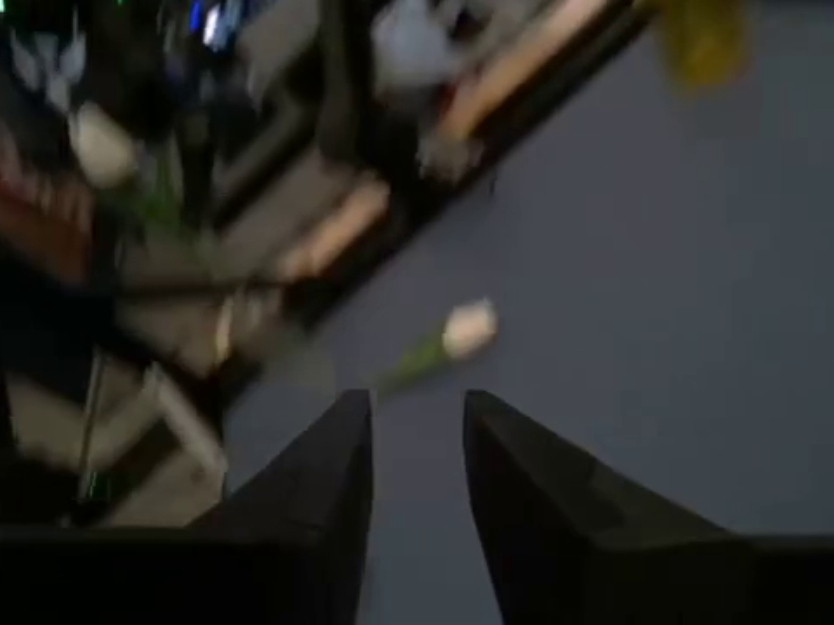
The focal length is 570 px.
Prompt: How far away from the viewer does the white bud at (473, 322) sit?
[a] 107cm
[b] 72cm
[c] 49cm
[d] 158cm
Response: c

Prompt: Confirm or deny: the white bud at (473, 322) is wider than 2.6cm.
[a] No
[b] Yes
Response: b

